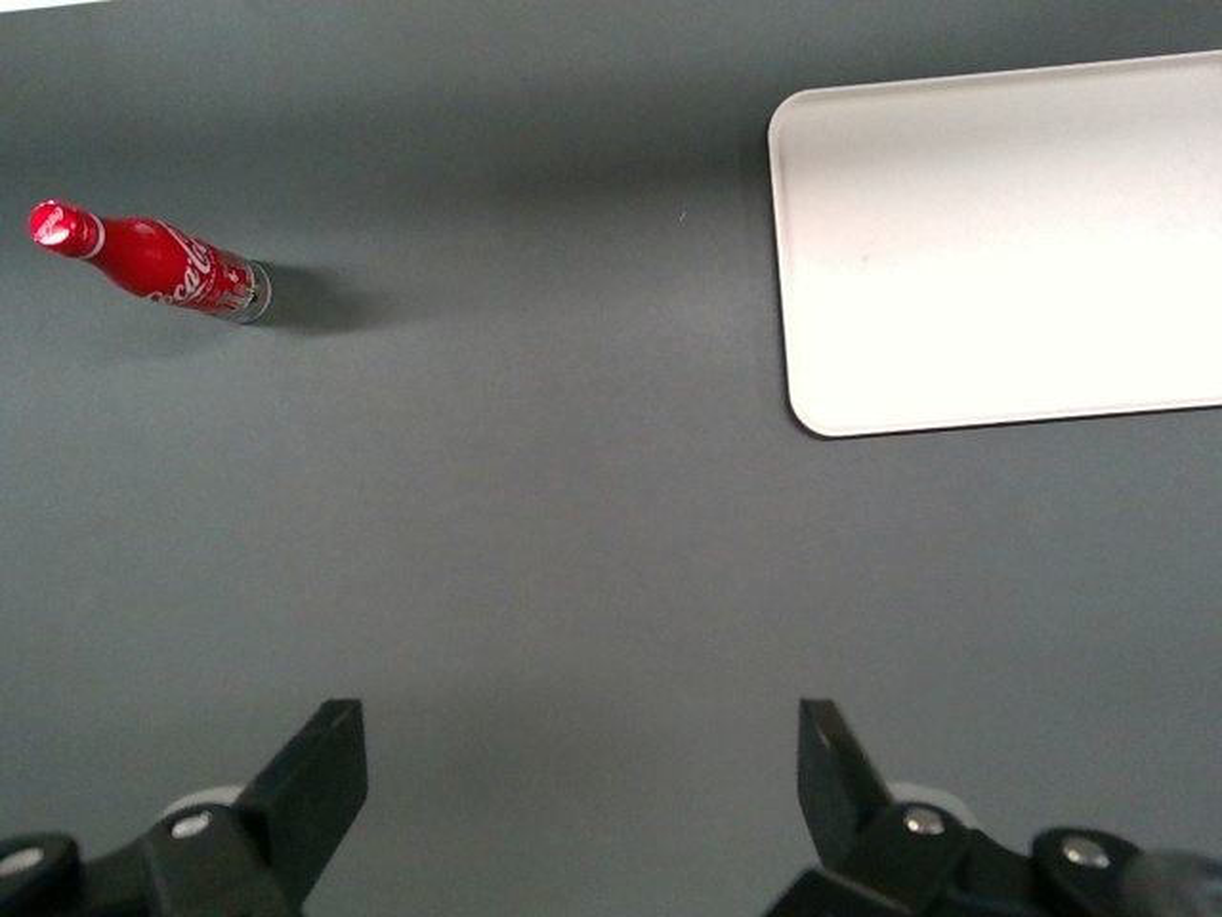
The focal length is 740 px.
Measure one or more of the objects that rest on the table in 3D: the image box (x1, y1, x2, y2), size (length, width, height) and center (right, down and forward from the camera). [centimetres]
- red coca-cola bottle: [29, 201, 271, 323], [5.2, 4.7, 17.2], [-29.4, -12.7, 49.9] cm

